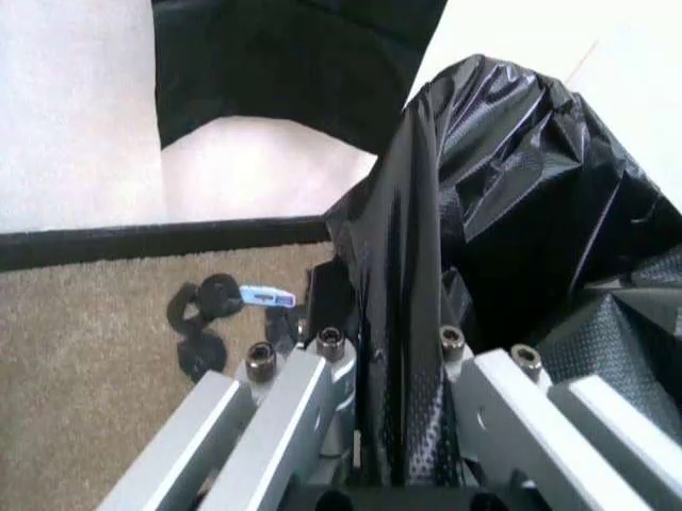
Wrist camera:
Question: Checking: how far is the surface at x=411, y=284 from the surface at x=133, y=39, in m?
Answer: About 0.36 m apart.

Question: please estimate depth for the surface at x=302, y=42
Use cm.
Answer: Close to 37 cm.

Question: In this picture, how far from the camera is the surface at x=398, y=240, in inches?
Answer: About 4 in from the camera.

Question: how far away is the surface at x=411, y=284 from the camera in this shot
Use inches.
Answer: Approximately 4 in.

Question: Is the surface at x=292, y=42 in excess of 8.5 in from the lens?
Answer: Yes.

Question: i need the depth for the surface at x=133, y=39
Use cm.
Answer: Looks like 33 cm.

